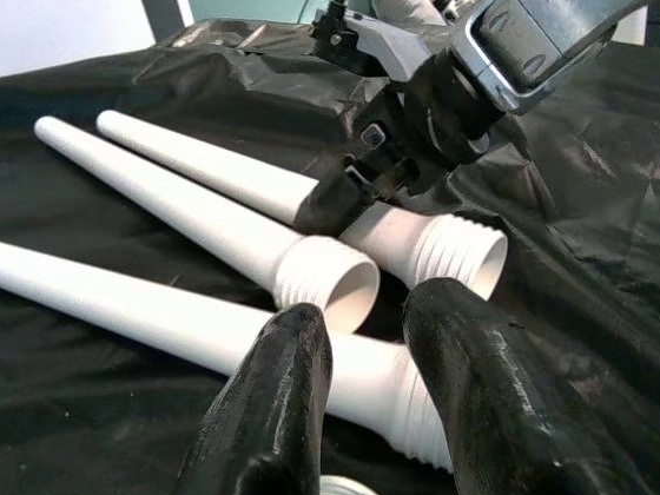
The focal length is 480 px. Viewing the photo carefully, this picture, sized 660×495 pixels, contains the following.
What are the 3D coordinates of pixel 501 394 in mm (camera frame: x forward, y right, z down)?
(64, 23, 20)

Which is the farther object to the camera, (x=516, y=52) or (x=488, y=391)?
(x=516, y=52)

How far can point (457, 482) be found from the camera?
77mm

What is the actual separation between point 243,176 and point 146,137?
12.9cm

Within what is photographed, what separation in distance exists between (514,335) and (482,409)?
1.3 centimetres

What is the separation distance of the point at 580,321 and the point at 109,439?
0.244 metres

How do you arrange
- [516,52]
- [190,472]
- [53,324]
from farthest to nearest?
[53,324] > [516,52] > [190,472]

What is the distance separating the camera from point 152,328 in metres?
0.257

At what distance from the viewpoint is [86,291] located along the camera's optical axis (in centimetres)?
27.6

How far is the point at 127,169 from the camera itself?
379 millimetres

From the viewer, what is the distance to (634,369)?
224 millimetres

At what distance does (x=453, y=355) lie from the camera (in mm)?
76

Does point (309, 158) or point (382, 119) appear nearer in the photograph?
point (382, 119)

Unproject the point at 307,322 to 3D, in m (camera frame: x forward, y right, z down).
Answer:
(0.086, -0.004, 0.014)

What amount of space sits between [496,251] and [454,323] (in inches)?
7.44

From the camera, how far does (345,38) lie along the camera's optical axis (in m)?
0.272

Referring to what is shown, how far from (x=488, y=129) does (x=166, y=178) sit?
235 millimetres

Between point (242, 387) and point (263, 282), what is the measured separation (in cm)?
21.1

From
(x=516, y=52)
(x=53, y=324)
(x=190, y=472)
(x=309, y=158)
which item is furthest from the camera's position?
(x=309, y=158)

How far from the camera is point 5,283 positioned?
0.302 m

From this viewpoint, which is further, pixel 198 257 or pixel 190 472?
pixel 198 257

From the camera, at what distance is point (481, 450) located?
6.6 centimetres

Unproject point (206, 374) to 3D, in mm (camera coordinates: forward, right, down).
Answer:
(252, -66, 68)
